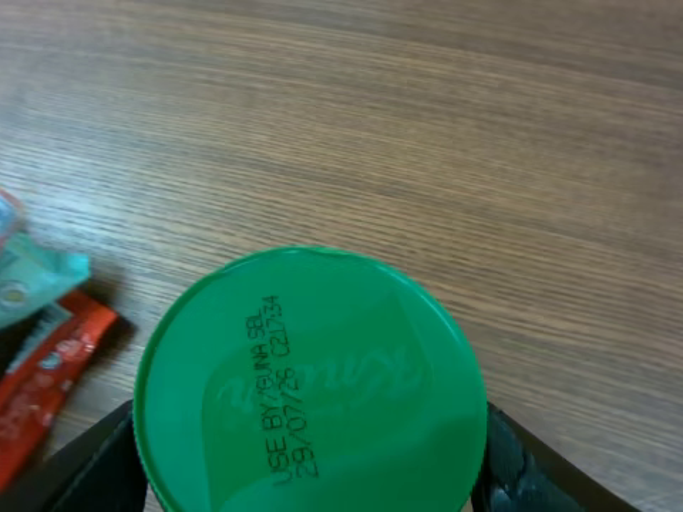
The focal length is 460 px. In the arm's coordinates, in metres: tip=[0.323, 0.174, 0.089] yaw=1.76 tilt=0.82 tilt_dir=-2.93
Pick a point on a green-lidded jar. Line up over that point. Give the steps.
Green-lidded jar: pixel (310, 397)
Going straight down, the gripper lands at: (310, 424)
Offset right in the picture ≈ 0.000 m
Offset up in the picture ≈ 0.004 m
Picture right, in the arm's axes = (cos(yaw), sin(yaw)) = (cos(1.76), sin(1.76)) = (-0.188, 0.982)
Picture up, in the arm's axes = (-sin(yaw), cos(yaw)) = (-0.982, -0.188)
Move = offset right × picture right + offset up × picture up = 0.000 × (-0.188, 0.982) + 0.004 × (-0.982, -0.188) = (-0.004, -0.001) m
New position = tip + move = (0.323, 0.174) + (-0.004, -0.001) = (0.319, 0.173) m
Length of the move = √((-0.004)² + (-0.001)²) = 0.004 m
Lined up before the move (within 0.02 m)? 0.004 < 0.02, so yes
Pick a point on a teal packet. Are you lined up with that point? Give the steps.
Teal packet: pixel (33, 276)
Going straight down, the gripper lands at: (310, 424)
Offset right in the picture ≈ -0.117 m
Offset up in the picture ≈ 0.059 m
Picture right, in the arm's axes = (cos(yaw), sin(yaw)) = (cos(1.76), sin(1.76)) = (-0.188, 0.982)
Picture up, in the arm's axes = (-sin(yaw), cos(yaw)) = (-0.982, -0.188)
Move = offset right × picture right + offset up × picture up = -0.117 × (-0.188, 0.982) + 0.059 × (-0.982, -0.188) = (-0.036, -0.126) m
New position = tip + move = (0.323, 0.174) + (-0.036, -0.126) = (0.287, 0.048) m
Length of the move = √((-0.036)² + (-0.126)²) = 0.131 m
Lined up (within 0.02 m)? 0.131 ≥ 0.02, so no
